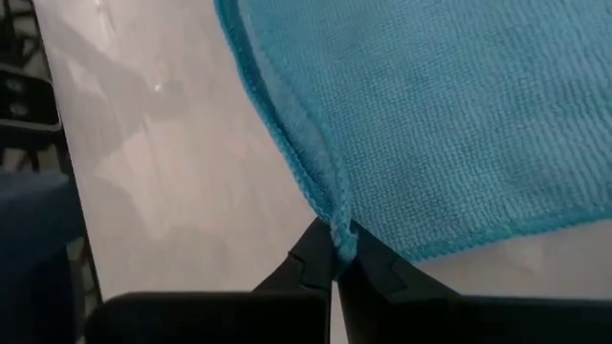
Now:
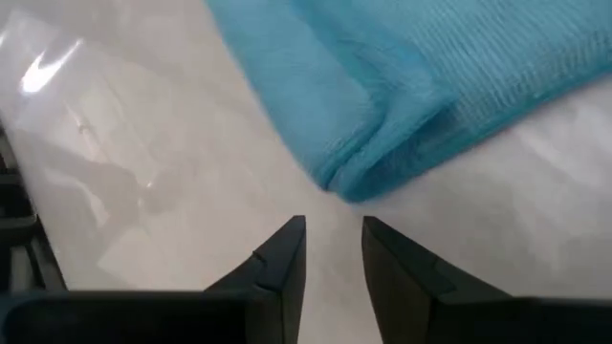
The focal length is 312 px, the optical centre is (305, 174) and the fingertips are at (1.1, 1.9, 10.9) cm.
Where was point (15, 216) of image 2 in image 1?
[45, 123]
